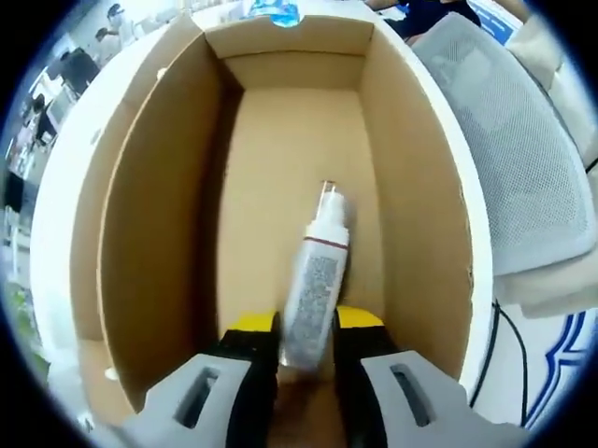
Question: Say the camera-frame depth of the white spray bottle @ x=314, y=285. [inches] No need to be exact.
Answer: 4 inches

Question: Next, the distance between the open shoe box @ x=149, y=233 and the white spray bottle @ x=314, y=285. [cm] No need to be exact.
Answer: 10 centimetres

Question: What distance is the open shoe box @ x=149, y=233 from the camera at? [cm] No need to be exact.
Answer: 8 centimetres

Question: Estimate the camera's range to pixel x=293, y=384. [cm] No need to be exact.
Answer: 11 centimetres

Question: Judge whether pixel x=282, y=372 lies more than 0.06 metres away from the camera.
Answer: yes

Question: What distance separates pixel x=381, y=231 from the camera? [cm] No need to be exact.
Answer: 14 centimetres

